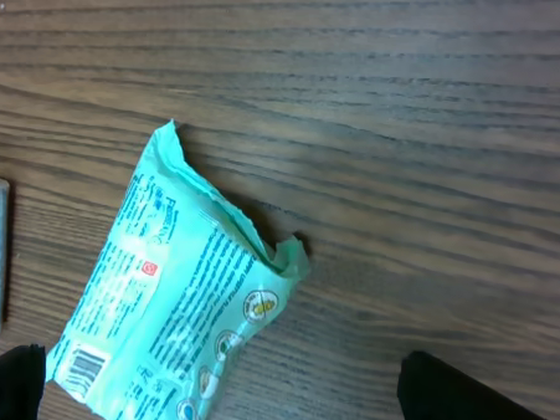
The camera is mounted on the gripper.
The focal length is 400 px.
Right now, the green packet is 5 centimetres from the gripper tips.
